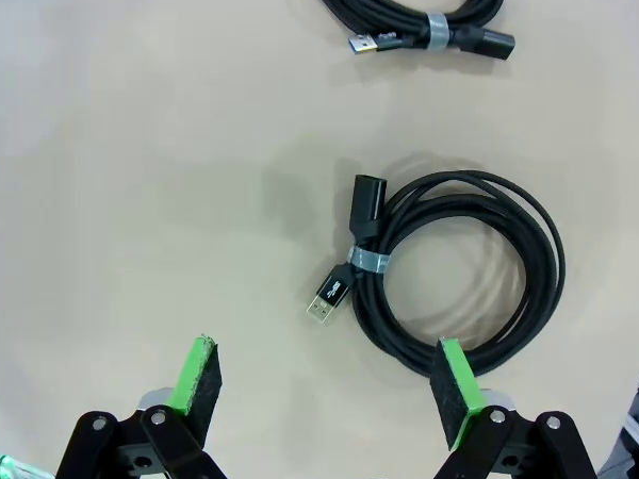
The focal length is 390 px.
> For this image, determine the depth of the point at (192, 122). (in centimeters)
21.3 centimeters.
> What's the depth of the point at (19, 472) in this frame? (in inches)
11.7 inches.
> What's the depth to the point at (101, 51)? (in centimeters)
20.5 centimeters.
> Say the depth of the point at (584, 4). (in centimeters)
18.5 centimeters.
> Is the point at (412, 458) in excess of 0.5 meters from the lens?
Nope.
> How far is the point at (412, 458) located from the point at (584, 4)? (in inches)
14.1 inches.
